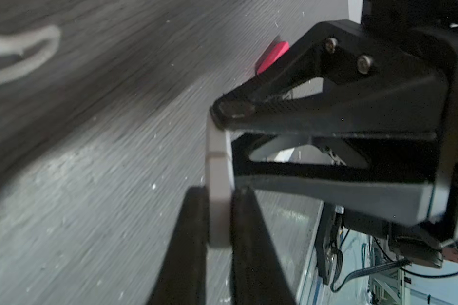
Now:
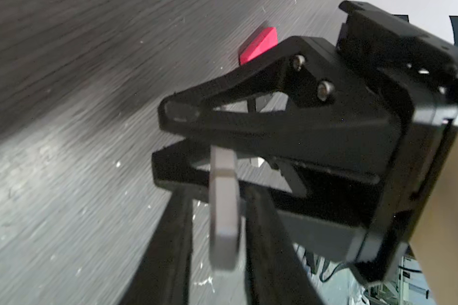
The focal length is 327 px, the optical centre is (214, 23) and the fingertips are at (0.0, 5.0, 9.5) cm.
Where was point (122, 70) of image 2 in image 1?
[155, 94]
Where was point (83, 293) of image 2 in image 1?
out of view
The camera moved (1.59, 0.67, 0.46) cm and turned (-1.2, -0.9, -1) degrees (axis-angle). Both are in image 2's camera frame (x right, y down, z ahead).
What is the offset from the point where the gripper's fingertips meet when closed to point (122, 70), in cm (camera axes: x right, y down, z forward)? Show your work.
In image 1: (155, 94)
Lens distortion: small
Corrected for the turn = (155, 94) rotated by (1.2, 0.9, 1) degrees = (159, 86)
Shift in x = 159 - 122 = 37 px
Pixels from centre = 159 - 214 = -55 px
Depth = (focal length * move right - pixels from centre * move ahead) / shift = (327 * 1.59 - (-55) * 0.46) / 37 = (519.93 - (-25.3)) / 37 = 545.23 / 37 = 14.7 cm
Right of the camera = (x - centre x) * depth / focal length = (122 - 214) * 14.7 / 327 = -4.1 cm
Down from the camera = (y - centre y) * depth / focal length = (70 - 23) * 14.7 / 327 = 2.1 cm
Offset = (right, down, depth) - fingertips = (-4.1, 2.1, 14.7) - (0.0, 5.0, 9.5) = (-4.1, -2.9, 5.2) cm
Between the fingers? no
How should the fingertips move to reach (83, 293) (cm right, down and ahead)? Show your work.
In image 1: out of view, so can't triangulate
Depth by eye: about 12.7 cm
Right of the camera: about -5.1 cm
Down from the camera: about 9.9 cm
Offset = (right, down, depth) - fingertips = (-5.1, 9.9, 12.7) - (0.0, 5.0, 9.5) = (-5.1, 4.9, 3.2) cm
Between the fingers? no
